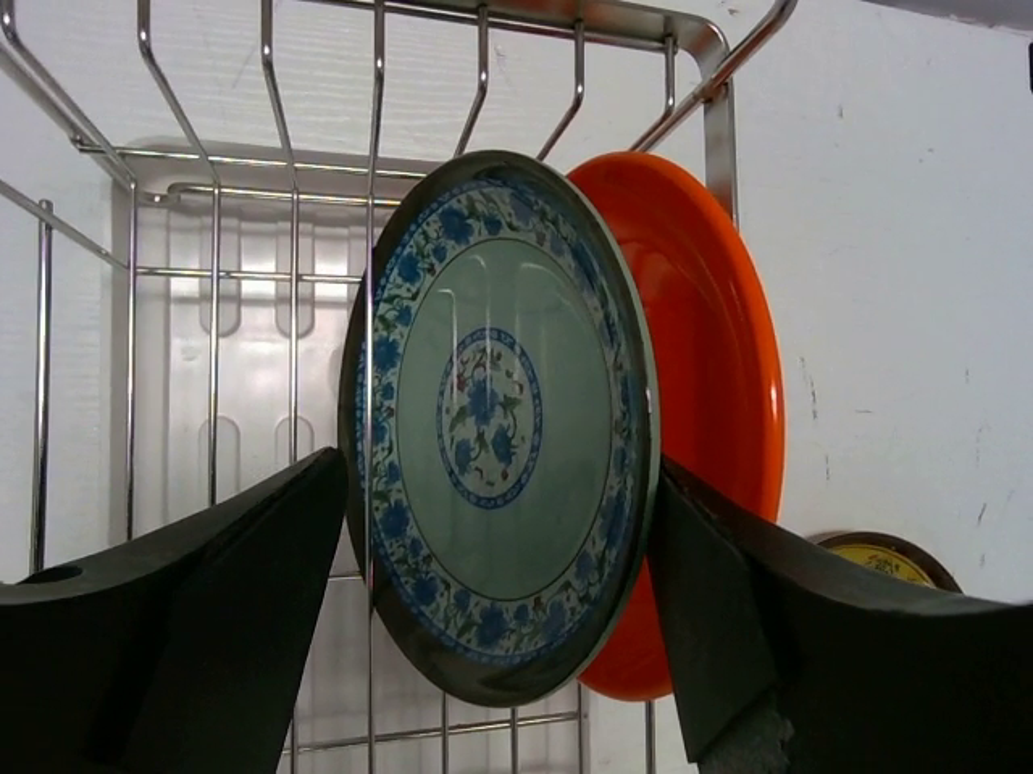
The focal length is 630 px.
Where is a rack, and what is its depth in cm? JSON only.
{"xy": [231, 178], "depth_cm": 23.6}
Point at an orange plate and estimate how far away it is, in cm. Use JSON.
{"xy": [707, 315], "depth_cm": 13.4}
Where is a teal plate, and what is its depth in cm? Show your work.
Position in the image: (510, 455)
Endpoints: (499, 152), (499, 705)
Span in pixels = 705 − 152 = 553 px
Real span ≈ 14.1 cm
Depth = focal length × real span ÷ span in pixels = 630 × 14.1 ÷ 553 = 16.1 cm
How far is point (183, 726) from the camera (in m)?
0.079
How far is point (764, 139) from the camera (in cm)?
33.3
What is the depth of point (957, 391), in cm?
35.6
